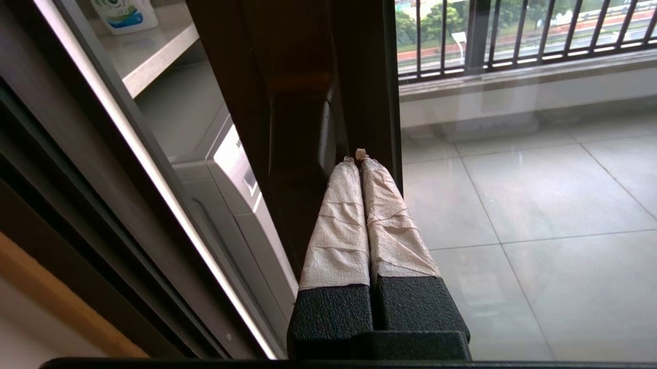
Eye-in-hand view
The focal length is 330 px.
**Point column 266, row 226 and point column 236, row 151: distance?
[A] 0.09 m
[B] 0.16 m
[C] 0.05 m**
[B] 0.16 m

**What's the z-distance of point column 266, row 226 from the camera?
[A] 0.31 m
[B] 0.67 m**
[B] 0.67 m

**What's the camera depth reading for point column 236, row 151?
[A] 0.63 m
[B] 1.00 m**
[A] 0.63 m

